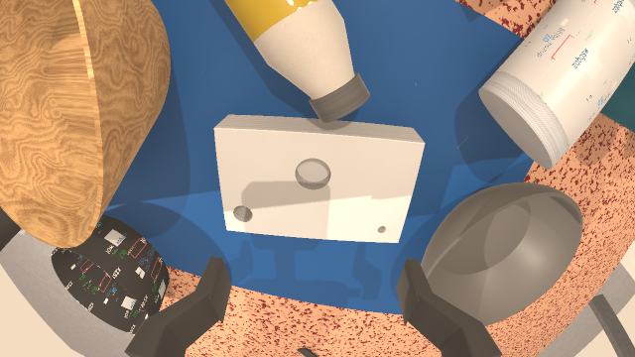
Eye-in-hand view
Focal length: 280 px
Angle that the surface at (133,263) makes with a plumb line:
6 degrees
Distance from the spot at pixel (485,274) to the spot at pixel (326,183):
19.3 cm
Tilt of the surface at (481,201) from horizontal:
69 degrees
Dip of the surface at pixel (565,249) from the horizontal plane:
76 degrees
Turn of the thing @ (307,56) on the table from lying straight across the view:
59 degrees
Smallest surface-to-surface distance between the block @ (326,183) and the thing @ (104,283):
10.9 cm
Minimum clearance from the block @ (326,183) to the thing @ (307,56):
0.6 cm
